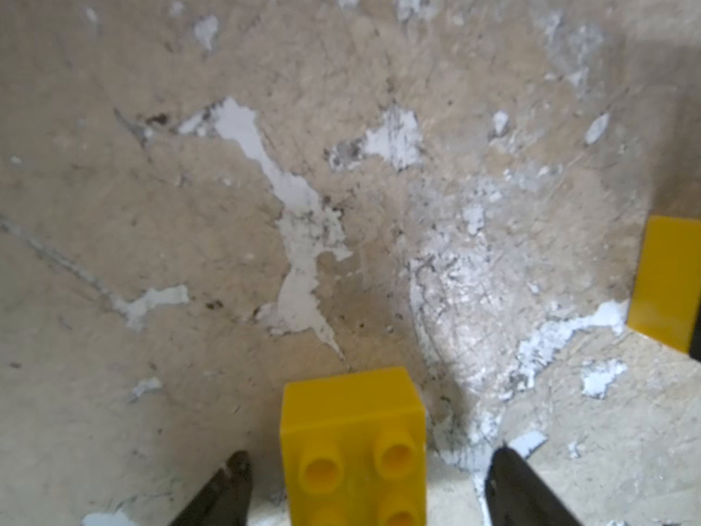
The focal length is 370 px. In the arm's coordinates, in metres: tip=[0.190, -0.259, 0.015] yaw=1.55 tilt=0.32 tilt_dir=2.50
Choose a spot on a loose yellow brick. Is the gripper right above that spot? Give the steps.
Loose yellow brick: at (352, 464)
Going straight down, the gripper lands at: (378, 471)
Offset right in the picture ≈ -0.008 m
Offset up in the picture ≈ 0.015 m
Picture right, in the arm's axes = (cos(yaw), sin(yaw)) = (cos(1.55), sin(1.55)) = (0.021, 1.000)
Picture up, in the arm's axes = (-sin(yaw), cos(yaw)) = (-1.000, 0.021)
Move = offset right × picture right + offset up × picture up = -0.008 × (0.021, 1.000) + 0.015 × (-1.000, 0.021) = (-0.015, -0.008) m
New position = tip + move = (0.190, -0.259) + (-0.015, -0.008) = (0.175, -0.267) m
Distance to move = √((-0.015)² + (-0.008)²) = 0.017 m
Lined up (within 0.02 m)? 0.017 < 0.02, so yes
